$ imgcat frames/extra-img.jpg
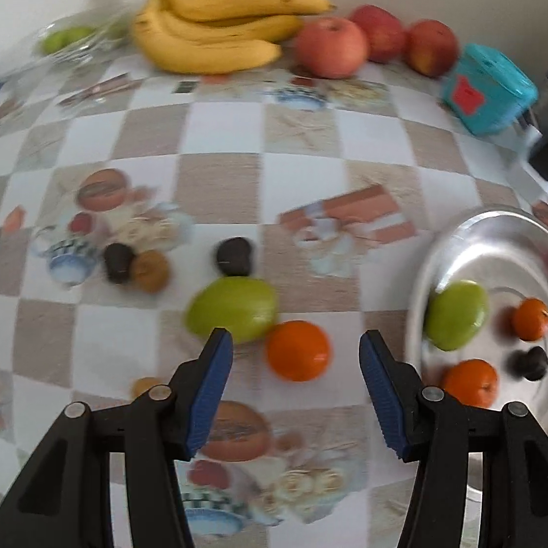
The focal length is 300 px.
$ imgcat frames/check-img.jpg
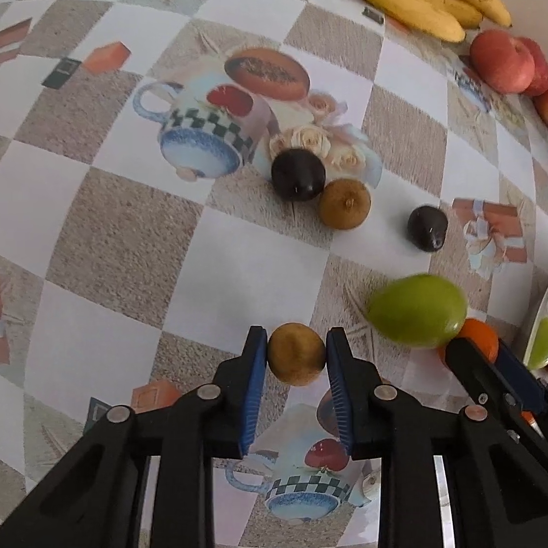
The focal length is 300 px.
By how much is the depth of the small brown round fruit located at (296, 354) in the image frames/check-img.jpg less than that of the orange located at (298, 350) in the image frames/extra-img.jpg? 0.040 meters
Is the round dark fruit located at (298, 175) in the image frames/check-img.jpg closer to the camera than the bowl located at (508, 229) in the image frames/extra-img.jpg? yep
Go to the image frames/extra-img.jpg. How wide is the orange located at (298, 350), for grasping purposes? 0.036 meters
